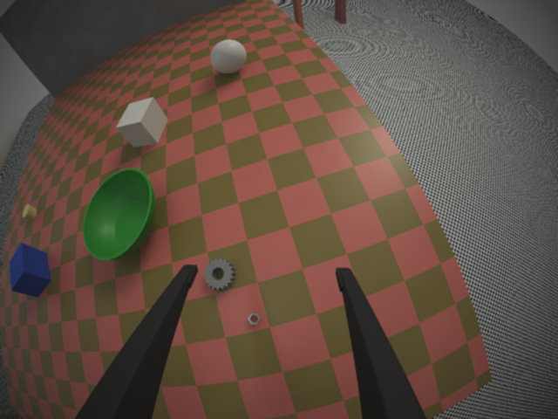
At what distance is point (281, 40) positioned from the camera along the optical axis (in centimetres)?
38.1

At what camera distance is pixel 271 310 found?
0.665 feet

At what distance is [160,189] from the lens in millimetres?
275

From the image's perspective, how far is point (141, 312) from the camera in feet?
0.71

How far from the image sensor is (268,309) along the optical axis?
203mm

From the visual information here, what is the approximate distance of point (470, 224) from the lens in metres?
1.01

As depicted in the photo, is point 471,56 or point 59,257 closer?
point 59,257

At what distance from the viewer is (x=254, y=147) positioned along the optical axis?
27.8 centimetres

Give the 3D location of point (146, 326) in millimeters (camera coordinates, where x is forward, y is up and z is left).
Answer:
(87, -50, 57)

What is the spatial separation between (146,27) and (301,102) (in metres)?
0.61

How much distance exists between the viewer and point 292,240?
226mm

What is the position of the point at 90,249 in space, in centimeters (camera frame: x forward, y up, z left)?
(21.3, -4.4, 20.8)

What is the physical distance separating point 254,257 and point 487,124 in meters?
1.94

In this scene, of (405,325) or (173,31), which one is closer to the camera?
(405,325)

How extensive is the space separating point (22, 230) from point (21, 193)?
133 mm

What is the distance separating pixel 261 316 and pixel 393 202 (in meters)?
0.17

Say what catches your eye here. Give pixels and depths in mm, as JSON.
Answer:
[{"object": "nut", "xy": [251, 320], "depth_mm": 198}, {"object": "cube", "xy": [142, 122], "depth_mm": 272}, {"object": "cylinder", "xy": [30, 213], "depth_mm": 297}, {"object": "gear", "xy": [214, 271], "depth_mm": 218}, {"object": "bowl", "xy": [119, 215], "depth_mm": 265}, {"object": "ball", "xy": [228, 56], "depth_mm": 308}]
